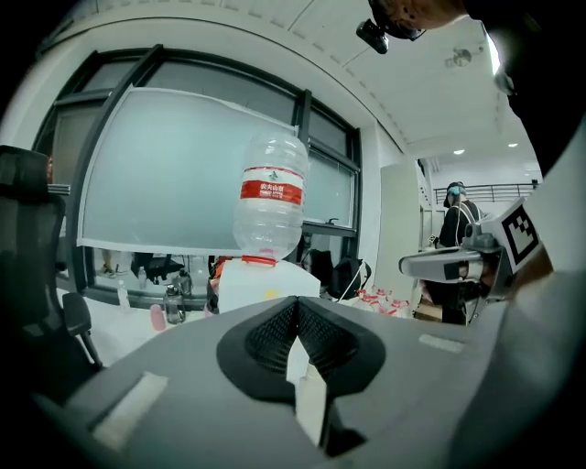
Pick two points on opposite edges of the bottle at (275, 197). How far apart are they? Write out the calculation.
True size: about 19.1 cm
Edge pixels: (241, 194), (303, 201)
Size in pixels = sqrt((303 - 241)^2 + (201 - 194)^2) = 62 px
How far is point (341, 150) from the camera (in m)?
1.546
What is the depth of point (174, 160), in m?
0.668
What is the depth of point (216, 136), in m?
0.794
